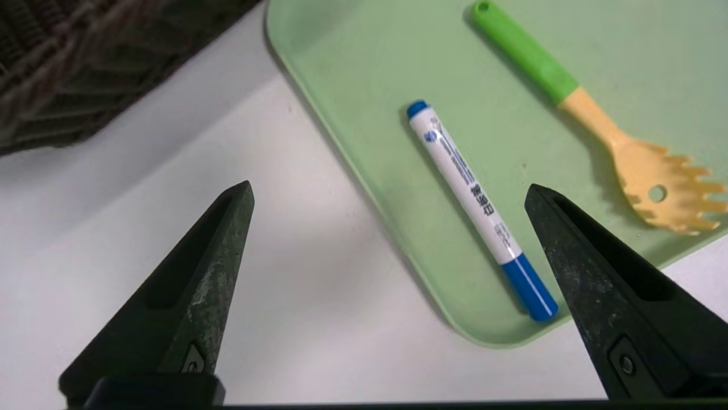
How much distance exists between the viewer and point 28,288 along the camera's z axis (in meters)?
0.28

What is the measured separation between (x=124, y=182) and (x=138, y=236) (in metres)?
0.04

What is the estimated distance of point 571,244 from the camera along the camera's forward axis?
0.10m

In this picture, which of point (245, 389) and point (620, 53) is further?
point (245, 389)

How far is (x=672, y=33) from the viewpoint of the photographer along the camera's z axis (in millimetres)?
206

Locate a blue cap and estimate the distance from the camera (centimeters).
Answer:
(530, 288), 20.5 centimeters

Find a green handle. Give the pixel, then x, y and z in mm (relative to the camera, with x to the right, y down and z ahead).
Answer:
(536, 60), at (98, -83, 207)

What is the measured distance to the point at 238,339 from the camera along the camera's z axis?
249 mm

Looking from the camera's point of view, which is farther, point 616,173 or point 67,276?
point 67,276

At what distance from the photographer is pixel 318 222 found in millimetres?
240

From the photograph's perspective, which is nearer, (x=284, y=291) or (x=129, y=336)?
(x=129, y=336)

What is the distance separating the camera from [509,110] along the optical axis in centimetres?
22.0

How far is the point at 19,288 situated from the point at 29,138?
13.8cm

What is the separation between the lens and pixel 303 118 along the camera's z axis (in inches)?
9.49

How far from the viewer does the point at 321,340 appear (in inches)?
9.43

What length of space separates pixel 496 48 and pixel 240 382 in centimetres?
27.2

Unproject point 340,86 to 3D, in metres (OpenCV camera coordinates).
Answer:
(-0.014, -0.078, 0.235)

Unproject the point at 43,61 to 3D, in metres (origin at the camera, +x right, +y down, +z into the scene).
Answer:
(-0.138, -0.063, 0.157)

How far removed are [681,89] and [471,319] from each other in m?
0.18
